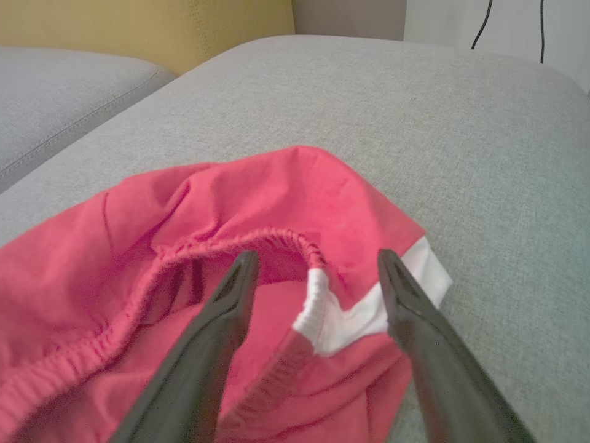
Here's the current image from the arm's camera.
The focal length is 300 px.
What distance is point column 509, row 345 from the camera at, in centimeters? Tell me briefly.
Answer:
Measured from the camera, point column 509, row 345 is 13.5cm away.
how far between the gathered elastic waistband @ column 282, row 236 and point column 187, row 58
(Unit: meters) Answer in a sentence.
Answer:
The 3D distance between the gathered elastic waistband @ column 282, row 236 and point column 187, row 58 comes to 0.589m.
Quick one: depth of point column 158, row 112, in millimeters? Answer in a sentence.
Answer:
In this image, the depth of point column 158, row 112 is roughly 327mm.
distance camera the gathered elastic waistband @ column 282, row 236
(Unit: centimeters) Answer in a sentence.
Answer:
The gathered elastic waistband @ column 282, row 236 sits 13.1cm from the camera.
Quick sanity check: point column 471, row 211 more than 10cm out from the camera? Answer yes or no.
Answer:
Yes
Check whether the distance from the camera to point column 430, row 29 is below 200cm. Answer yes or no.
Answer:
Yes
